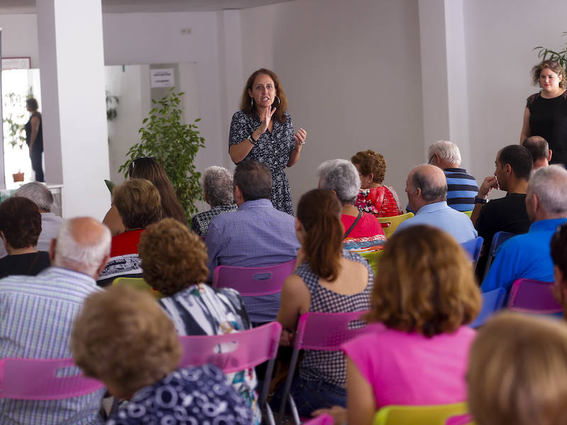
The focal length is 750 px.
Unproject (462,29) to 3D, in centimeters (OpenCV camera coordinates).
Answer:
(195, -200, 820)

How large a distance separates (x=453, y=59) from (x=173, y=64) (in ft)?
12.0

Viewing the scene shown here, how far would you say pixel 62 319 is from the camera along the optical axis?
2.23 m

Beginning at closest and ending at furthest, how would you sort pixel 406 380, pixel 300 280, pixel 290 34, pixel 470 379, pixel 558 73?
pixel 470 379 → pixel 406 380 → pixel 300 280 → pixel 558 73 → pixel 290 34

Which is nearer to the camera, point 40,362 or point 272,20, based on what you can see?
point 40,362

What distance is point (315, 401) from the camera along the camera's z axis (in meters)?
2.69

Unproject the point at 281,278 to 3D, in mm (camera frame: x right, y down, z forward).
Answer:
(-8, 289, 3301)

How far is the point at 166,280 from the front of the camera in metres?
2.33

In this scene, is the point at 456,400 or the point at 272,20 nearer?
the point at 456,400

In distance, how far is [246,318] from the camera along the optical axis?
246 cm

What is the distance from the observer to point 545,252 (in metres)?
2.90

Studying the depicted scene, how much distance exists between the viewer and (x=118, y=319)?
1.55 metres

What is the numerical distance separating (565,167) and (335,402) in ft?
14.5

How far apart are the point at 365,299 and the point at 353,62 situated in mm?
6934

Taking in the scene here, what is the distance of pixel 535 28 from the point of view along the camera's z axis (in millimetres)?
7844

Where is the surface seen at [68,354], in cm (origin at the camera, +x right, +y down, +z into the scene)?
(-65, 43, 225)

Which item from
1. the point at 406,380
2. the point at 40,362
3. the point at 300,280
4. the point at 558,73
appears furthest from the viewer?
the point at 558,73

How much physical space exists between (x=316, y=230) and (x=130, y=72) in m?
7.53

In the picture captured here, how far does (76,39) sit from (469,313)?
199 inches

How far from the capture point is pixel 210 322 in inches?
91.5

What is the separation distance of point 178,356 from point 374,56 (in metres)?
7.86

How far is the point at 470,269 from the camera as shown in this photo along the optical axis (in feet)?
5.86

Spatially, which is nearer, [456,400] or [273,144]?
[456,400]
